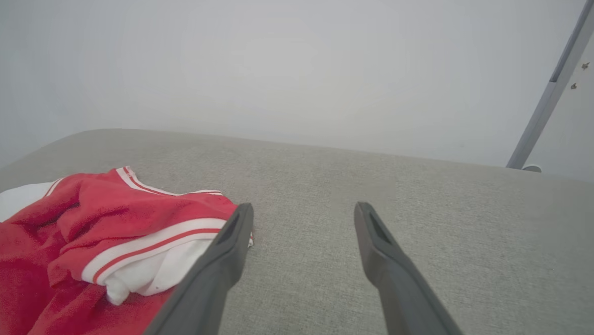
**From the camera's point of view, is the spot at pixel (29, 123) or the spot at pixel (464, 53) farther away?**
the spot at pixel (29, 123)

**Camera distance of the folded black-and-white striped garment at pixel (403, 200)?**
no folded black-and-white striped garment in this image

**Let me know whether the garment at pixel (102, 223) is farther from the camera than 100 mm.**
yes

